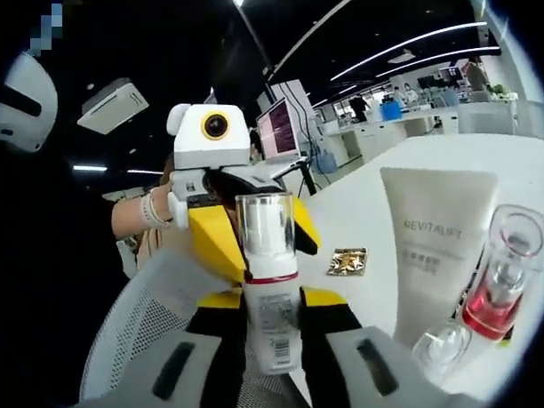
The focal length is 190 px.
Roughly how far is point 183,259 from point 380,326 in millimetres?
294

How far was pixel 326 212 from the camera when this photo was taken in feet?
1.629

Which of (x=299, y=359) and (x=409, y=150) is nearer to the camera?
(x=299, y=359)

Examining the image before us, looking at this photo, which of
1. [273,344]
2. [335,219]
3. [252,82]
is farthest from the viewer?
[252,82]

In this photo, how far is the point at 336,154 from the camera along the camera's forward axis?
3552 mm

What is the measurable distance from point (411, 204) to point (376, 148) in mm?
3043

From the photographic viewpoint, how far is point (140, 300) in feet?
0.504

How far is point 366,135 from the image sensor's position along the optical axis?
258.3 centimetres

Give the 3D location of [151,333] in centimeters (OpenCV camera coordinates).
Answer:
(-12.8, 13.7, 13.1)

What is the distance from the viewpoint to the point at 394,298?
17.7cm

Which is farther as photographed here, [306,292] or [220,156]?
[220,156]

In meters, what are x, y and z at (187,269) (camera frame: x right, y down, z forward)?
(-0.134, 0.103, 0.261)

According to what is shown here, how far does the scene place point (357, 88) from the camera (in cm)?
452.9

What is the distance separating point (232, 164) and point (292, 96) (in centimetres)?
468.6

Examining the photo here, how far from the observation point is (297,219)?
0.106 metres

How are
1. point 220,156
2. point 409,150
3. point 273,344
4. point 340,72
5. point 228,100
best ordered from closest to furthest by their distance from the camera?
1. point 273,344
2. point 220,156
3. point 409,150
4. point 228,100
5. point 340,72

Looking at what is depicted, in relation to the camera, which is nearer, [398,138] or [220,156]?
[220,156]

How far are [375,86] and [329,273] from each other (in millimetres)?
6231

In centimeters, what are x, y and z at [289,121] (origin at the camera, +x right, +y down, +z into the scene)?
(6.1, -29.5, 62.1)

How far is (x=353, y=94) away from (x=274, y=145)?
217.59 inches

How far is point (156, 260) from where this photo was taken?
0.217 meters

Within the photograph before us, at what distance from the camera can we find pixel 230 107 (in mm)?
159

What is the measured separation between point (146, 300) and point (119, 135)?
385.7 centimetres
